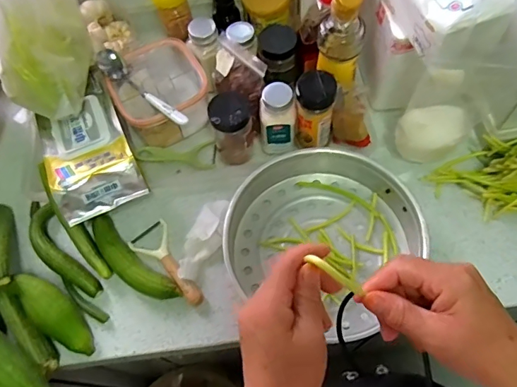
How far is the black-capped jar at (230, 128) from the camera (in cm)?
65.6
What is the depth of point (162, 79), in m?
0.660
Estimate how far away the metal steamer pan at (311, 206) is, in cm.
60.2
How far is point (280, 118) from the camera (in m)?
0.624
